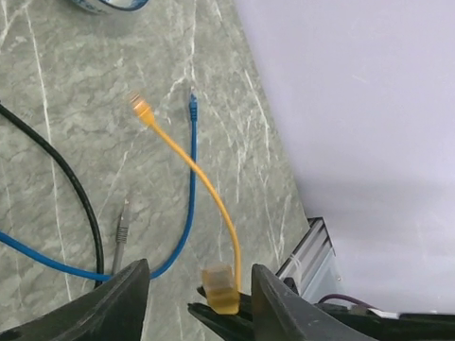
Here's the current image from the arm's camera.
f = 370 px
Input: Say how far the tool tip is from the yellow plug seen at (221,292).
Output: 22 millimetres
